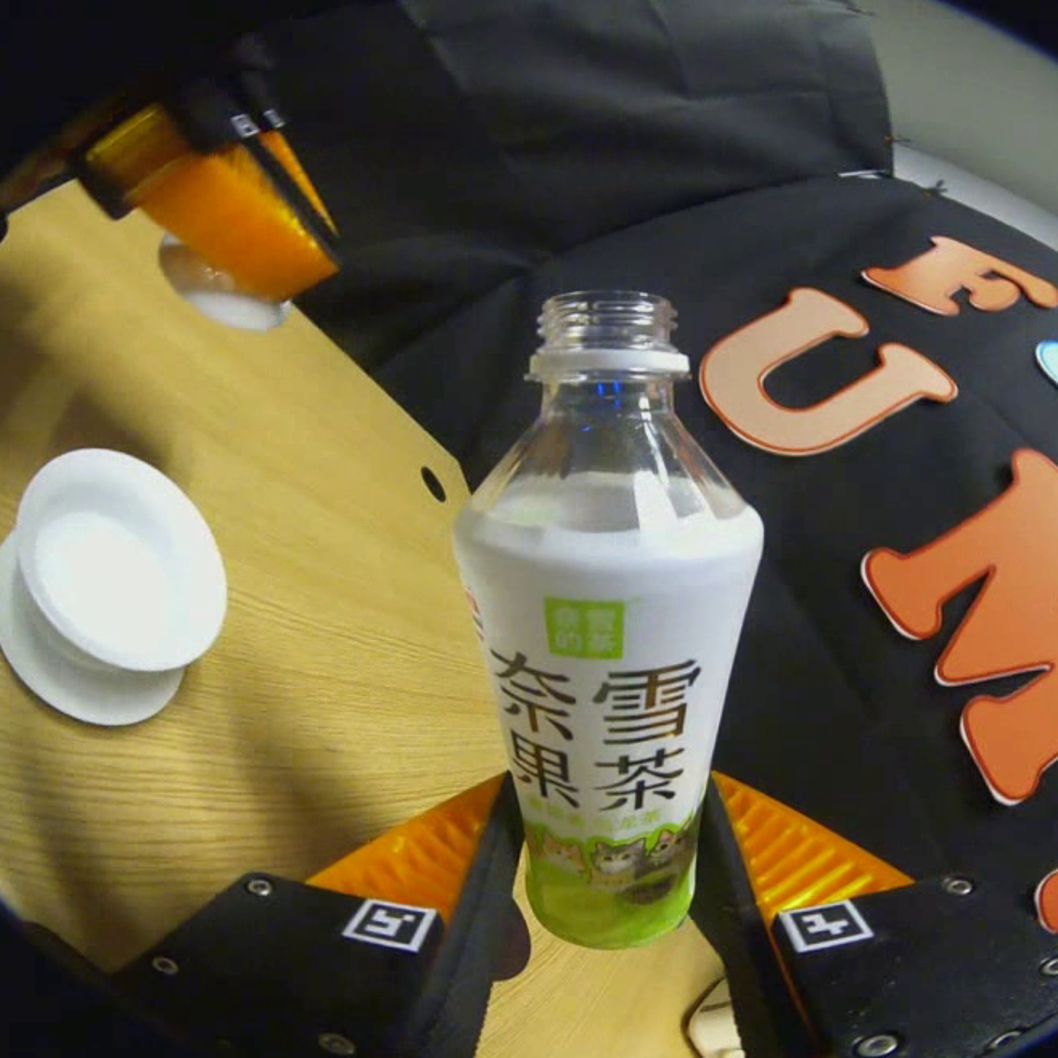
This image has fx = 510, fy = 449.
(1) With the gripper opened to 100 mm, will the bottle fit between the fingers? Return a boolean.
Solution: True
